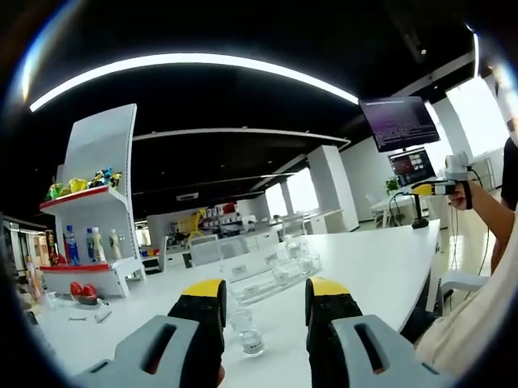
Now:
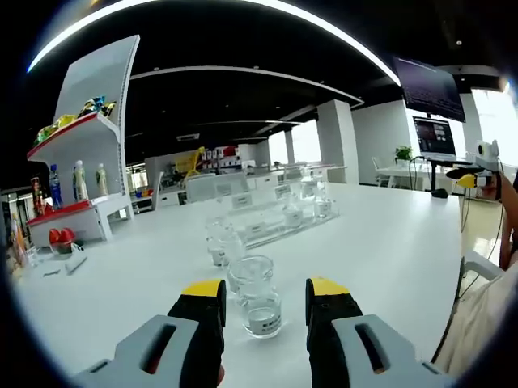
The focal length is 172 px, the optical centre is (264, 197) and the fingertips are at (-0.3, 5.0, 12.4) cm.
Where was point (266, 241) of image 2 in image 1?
[260, 298]
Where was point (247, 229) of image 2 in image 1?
[244, 291]
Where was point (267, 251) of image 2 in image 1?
[260, 305]
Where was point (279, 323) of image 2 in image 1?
[263, 346]
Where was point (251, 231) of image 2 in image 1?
[248, 292]
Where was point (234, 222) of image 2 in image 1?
[234, 287]
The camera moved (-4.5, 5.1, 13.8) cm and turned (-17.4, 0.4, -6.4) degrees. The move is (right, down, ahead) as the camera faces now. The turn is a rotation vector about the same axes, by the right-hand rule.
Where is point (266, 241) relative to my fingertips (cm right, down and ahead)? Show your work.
Match in image 1: (260, 298)
Lens distortion: too large to triangulate
Depth by eye ≈ 38.5 cm
Right of the camera ≈ 0.5 cm
Down from the camera ≈ 10.2 cm
From the fingertips = (right, down, depth) - fingertips = (0.5, 10.2, 38.5) - (-0.3, 5.0, 12.4) = (0.8, 5.2, 26.1) cm
Is that point where the fingertips would close? no
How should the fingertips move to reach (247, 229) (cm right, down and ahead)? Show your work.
Match in image 1: (244, 291)
Lens distortion: too large to triangulate
Depth by eye ≈ 36.8 cm
Right of the camera ≈ -3.8 cm
Down from the camera ≈ 7.0 cm
From the fingertips = (right, down, depth) - fingertips = (-3.8, 7.0, 36.8) - (-0.3, 5.0, 12.4) = (-3.5, 2.0, 24.4) cm
Is that point where the fingertips would close? no
